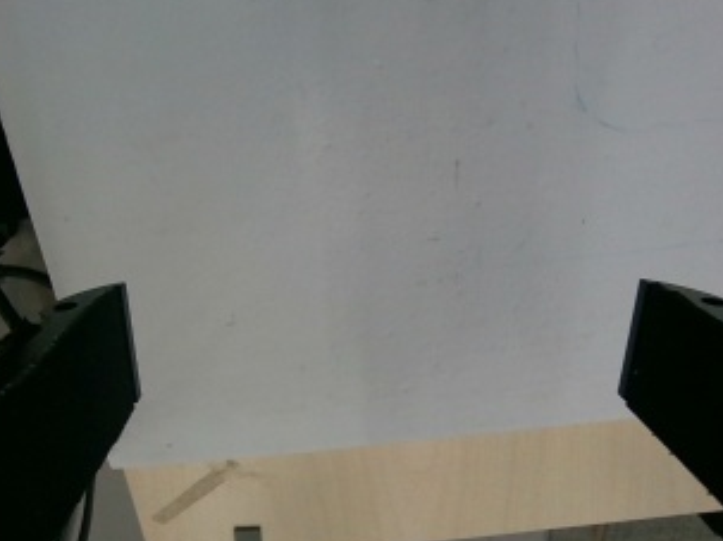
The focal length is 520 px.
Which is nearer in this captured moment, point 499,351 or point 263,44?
point 263,44

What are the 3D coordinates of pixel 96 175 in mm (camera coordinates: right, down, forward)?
(-143, -52, 269)

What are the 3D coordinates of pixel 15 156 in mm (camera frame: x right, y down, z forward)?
(-184, -61, 261)

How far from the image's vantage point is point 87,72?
0.251 meters

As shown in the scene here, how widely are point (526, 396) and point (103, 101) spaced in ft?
1.021

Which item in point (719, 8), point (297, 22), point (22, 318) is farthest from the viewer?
point (22, 318)

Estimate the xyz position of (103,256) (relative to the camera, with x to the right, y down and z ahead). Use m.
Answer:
(-0.148, -0.008, 0.285)

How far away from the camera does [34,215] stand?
27.3 cm

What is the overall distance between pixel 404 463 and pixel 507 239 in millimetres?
188

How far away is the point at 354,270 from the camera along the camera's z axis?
1.003 feet

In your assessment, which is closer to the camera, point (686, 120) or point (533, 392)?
point (686, 120)

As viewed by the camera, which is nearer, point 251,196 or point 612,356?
point 251,196

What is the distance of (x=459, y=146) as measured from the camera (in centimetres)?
28.6

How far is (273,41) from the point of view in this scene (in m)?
0.257

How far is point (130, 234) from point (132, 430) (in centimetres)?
13.4

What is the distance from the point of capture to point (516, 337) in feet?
1.098

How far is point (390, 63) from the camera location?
26.7 cm

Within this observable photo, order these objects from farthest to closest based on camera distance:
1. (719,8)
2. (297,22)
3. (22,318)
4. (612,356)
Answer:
(22,318), (612,356), (719,8), (297,22)

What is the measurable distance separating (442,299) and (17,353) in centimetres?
27.0

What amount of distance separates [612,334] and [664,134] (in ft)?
0.408

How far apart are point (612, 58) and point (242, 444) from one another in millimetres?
316

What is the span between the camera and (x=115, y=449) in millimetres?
333

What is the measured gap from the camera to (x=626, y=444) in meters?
0.401
